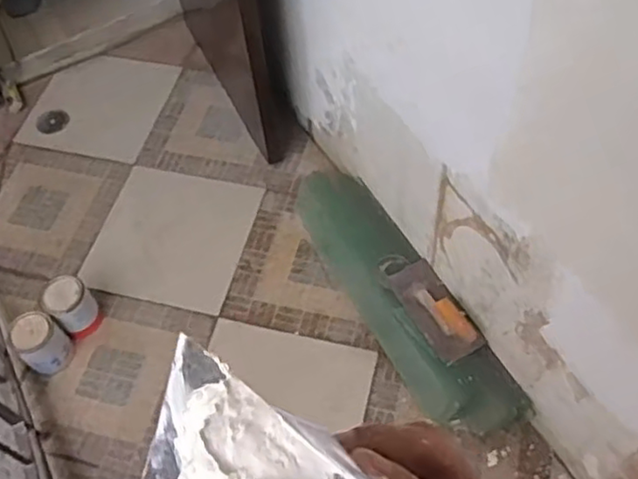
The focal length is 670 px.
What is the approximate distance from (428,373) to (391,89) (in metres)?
0.606

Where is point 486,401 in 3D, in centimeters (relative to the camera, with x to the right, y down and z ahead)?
(35.3, 34.2, 141.6)

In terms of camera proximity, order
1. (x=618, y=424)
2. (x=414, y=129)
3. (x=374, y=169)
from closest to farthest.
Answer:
(x=618, y=424) → (x=414, y=129) → (x=374, y=169)

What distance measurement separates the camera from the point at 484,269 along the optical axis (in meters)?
1.312

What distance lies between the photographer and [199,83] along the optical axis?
6.670 feet

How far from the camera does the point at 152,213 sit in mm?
1787

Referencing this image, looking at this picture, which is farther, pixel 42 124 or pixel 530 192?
pixel 42 124

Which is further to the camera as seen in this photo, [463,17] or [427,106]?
[427,106]

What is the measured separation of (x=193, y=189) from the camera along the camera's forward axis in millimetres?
1812

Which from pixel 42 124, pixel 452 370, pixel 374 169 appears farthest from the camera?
pixel 42 124

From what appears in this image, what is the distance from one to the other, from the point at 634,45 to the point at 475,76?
0.332 m

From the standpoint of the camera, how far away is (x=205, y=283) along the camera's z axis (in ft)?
5.529

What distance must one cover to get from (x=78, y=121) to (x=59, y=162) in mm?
161

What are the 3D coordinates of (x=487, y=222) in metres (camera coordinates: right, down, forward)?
(0.302, -0.031, 1.207)

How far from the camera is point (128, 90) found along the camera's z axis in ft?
6.718

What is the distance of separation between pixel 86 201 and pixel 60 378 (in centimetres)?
50.5

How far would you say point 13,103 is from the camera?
6.580 ft

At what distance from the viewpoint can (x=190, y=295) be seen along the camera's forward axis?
5.486 ft

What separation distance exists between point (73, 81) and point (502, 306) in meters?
1.468

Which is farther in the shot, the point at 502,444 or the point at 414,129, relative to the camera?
the point at 502,444

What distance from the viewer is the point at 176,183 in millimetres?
1821

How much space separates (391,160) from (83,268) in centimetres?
82.6

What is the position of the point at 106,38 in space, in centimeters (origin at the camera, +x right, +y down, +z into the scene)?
(-66.2, -62.4, 208.8)
